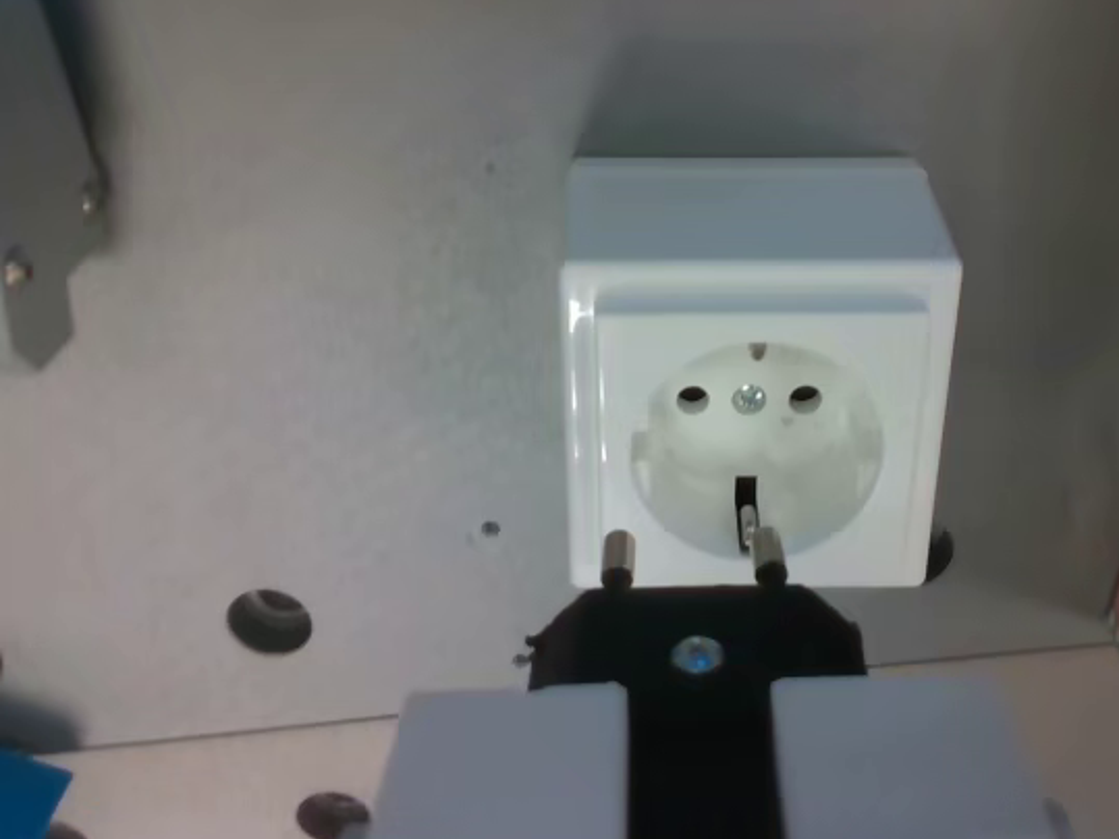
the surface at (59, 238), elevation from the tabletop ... 20 mm
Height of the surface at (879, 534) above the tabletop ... 48 mm
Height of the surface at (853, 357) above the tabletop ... 49 mm
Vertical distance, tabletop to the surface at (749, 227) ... 32 mm
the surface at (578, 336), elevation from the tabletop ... 47 mm
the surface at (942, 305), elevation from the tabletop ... 47 mm
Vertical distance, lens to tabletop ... 219 mm
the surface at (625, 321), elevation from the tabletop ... 49 mm
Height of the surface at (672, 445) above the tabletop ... 38 mm
